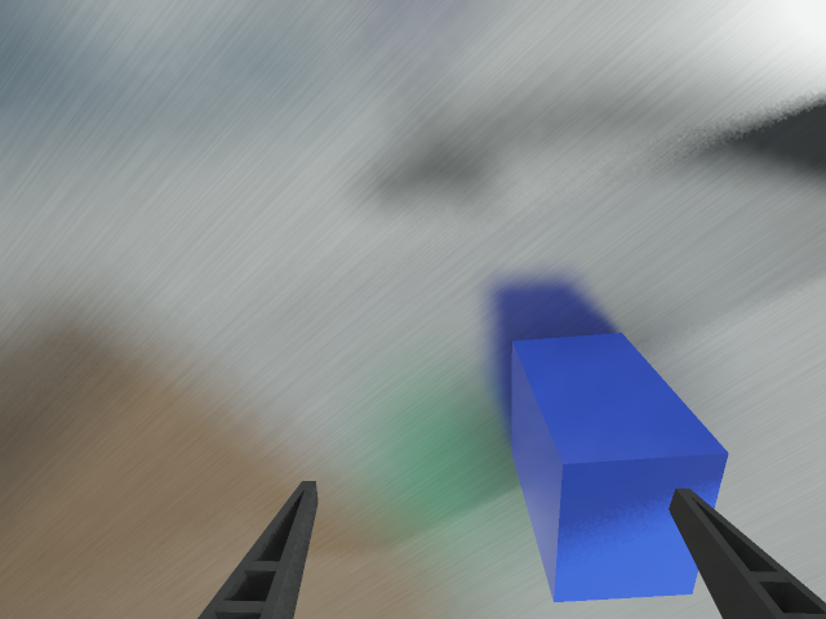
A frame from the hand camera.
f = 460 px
I want to know the distance between the gripper fingertips and the block.
0.085 metres away.
I want to know the distance between the gripper fingertips and the spot at pixel 198,163.
0.192 metres away.
I want to know the distance between the gripper fingertips and the spot at pixel 345,192.
0.157 metres away.
I want to know the distance between the gripper fingertips and the spot at pixel 784,537.
0.336 metres away.
